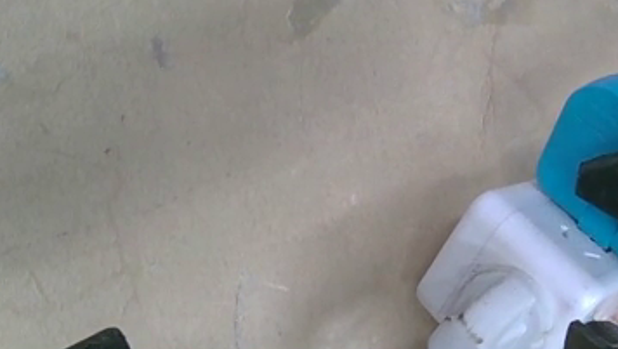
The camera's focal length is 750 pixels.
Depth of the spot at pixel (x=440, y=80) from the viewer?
12.7 inches

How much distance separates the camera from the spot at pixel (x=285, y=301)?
11.1 inches

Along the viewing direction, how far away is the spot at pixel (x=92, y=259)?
9.9 inches

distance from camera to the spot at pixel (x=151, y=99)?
10.4 inches

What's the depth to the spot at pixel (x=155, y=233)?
10.3 inches

